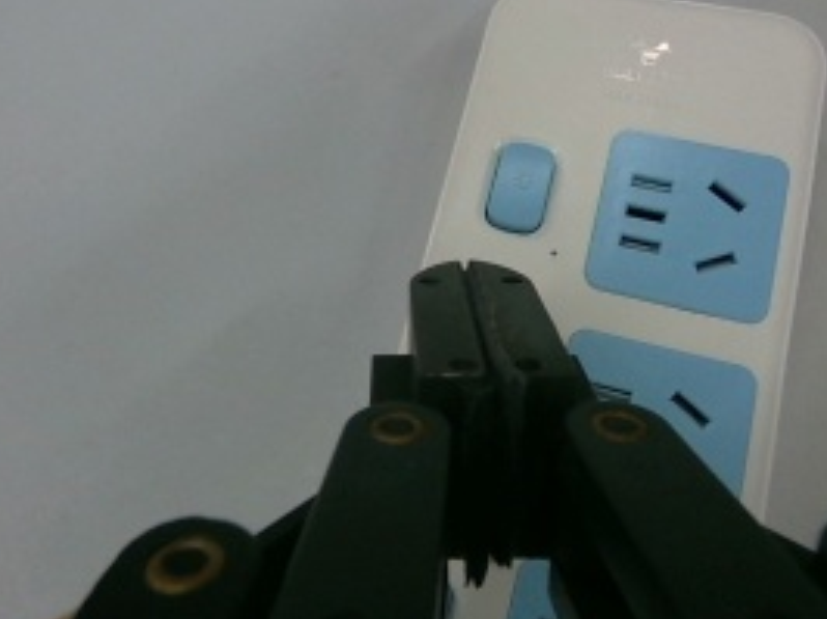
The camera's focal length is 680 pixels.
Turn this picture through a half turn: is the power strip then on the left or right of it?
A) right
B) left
B
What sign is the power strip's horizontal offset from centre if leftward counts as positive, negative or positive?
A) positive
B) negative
B
